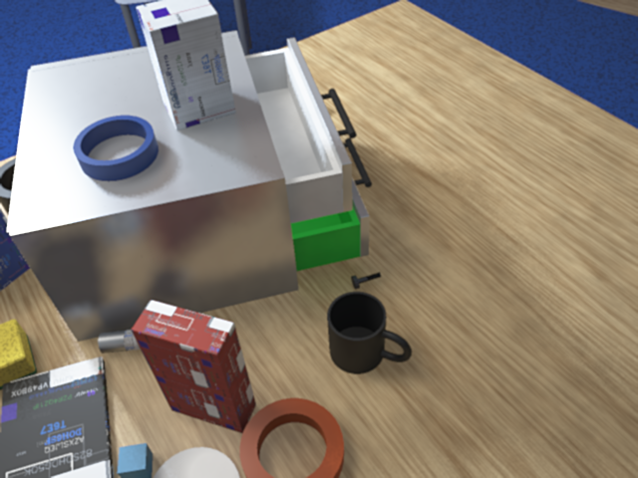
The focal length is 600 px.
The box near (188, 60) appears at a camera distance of 684 millimeters.
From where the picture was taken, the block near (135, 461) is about 647 millimeters away.
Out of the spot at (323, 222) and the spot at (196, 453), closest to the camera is the spot at (196, 453).
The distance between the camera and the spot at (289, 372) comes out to 742 millimeters.
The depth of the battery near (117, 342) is 758 millimeters.
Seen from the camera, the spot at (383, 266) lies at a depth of 849 millimeters.
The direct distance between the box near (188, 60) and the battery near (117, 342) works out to 358 millimeters.
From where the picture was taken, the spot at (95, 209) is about 654 millimeters away.
